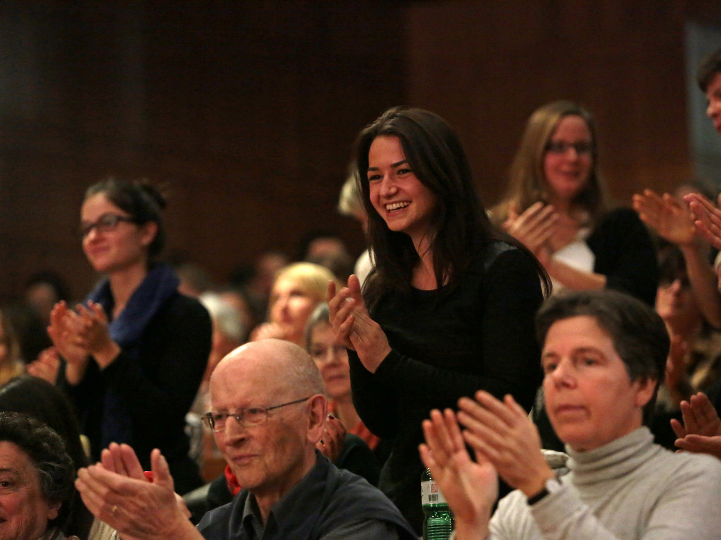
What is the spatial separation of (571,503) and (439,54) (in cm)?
1161

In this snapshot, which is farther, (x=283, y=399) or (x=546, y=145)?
(x=546, y=145)

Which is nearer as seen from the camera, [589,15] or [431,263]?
[431,263]

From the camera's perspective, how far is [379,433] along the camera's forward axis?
4.96 metres

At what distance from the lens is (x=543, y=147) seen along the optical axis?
692cm

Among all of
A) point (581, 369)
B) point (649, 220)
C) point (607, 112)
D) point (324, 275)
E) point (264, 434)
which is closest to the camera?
point (581, 369)

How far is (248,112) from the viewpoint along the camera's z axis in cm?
1447

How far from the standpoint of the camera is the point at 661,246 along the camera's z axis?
834 centimetres

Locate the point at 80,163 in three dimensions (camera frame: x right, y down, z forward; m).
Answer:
(-1.65, -0.63, 12.65)

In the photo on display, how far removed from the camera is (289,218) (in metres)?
14.8

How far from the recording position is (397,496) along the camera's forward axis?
188 inches

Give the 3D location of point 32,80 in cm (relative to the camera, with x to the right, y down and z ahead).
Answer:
(-188, -109, 1233)

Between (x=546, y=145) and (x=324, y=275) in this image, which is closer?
(x=546, y=145)

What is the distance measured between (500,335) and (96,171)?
27.7 feet

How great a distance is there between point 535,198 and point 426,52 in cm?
813

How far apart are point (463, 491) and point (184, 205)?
10453 mm

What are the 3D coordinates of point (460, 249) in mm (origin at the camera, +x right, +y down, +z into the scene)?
(220, -45, 4739)

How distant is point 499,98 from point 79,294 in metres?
3.25

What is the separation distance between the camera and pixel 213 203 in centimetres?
1409

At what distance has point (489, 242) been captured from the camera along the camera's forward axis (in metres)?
4.79

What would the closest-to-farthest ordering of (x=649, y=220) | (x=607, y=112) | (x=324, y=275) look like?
(x=649, y=220)
(x=324, y=275)
(x=607, y=112)

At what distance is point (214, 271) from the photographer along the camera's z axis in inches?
553

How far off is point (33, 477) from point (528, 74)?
30.6ft
